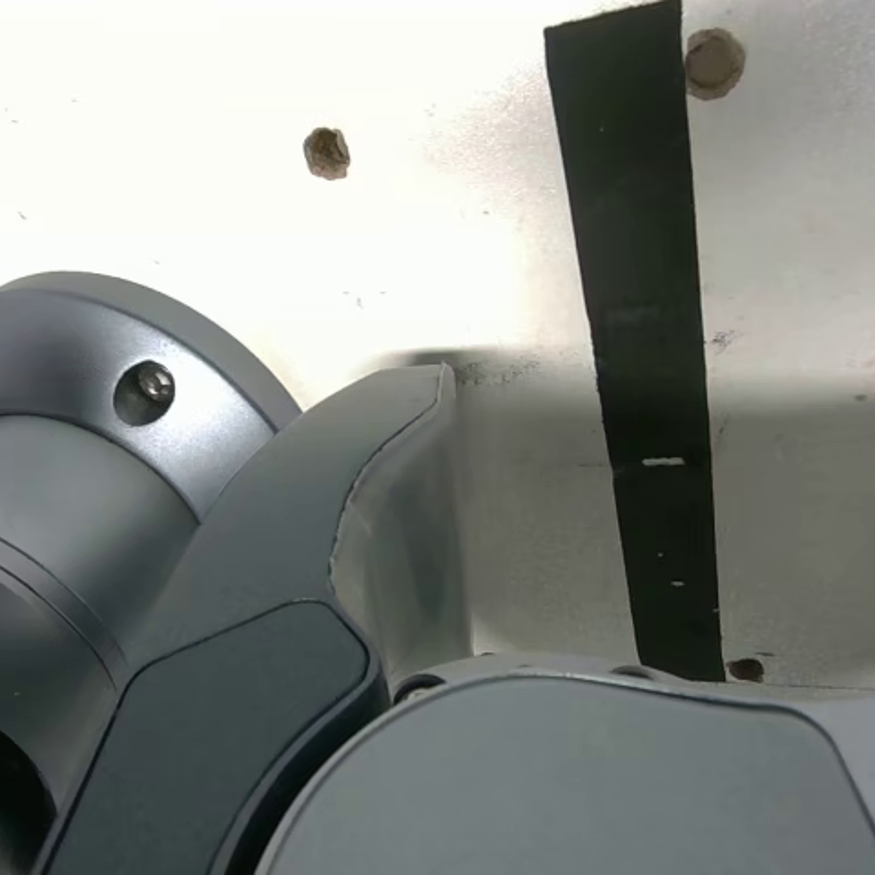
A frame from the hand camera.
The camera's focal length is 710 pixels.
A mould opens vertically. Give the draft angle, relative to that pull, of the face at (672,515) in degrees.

90 deg

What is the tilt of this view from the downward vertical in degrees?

37 deg

